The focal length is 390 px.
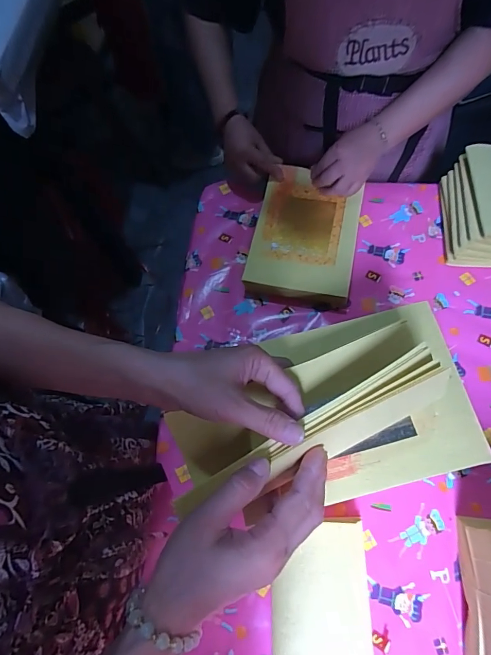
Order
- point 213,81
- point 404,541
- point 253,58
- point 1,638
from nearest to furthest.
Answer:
point 1,638
point 404,541
point 253,58
point 213,81

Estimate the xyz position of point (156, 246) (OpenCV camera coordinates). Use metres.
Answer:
(-0.366, -0.330, 1.664)

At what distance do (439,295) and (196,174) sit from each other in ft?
4.80

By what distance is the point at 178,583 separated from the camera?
0.23 metres

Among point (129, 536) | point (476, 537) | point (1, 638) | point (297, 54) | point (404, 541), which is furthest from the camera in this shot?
point (297, 54)

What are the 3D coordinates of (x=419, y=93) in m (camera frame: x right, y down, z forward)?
(0.255, -0.339, 0.581)

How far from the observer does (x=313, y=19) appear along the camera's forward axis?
0.57 m

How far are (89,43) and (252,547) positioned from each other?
5.777 feet

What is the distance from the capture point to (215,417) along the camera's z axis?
0.28 metres

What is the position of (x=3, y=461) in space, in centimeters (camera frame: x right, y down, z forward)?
(-15.0, 8.4, 24.6)

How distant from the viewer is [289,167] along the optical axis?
65.9cm

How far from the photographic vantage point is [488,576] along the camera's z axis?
1.304 ft

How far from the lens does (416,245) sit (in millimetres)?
646

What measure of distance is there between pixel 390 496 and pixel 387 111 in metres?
0.56

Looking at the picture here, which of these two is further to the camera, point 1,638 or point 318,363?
point 318,363

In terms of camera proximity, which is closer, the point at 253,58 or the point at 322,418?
the point at 322,418

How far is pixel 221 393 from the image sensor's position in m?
0.28

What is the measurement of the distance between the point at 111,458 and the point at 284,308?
336 millimetres

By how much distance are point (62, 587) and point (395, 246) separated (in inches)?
24.33

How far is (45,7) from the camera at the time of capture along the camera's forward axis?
107.1 cm

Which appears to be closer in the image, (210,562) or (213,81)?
(210,562)

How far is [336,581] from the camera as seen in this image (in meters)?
0.44

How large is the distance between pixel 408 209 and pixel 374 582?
568mm
